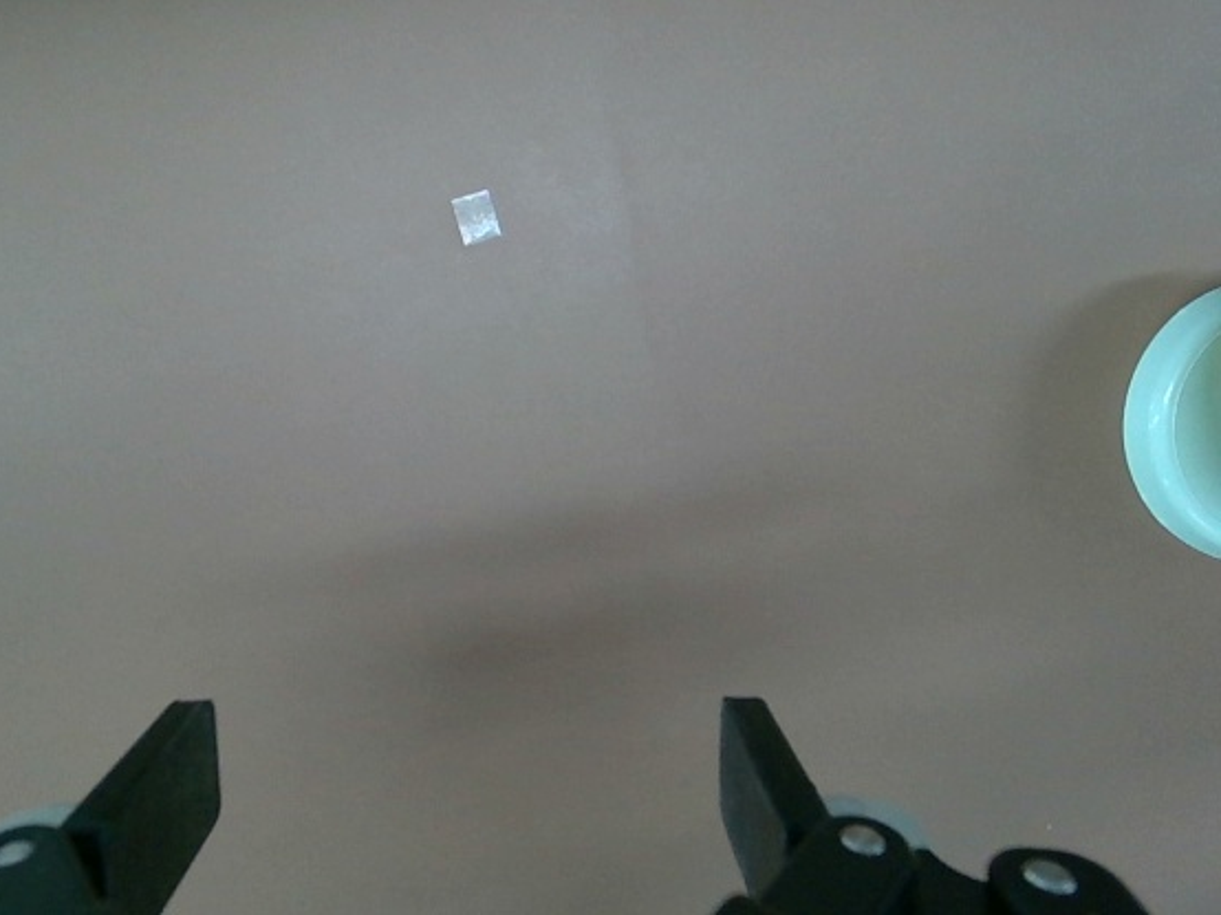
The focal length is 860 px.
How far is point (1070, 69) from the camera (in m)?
0.518
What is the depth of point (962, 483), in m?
0.534
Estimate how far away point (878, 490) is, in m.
0.535
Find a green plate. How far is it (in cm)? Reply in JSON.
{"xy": [1180, 422], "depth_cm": 51.6}
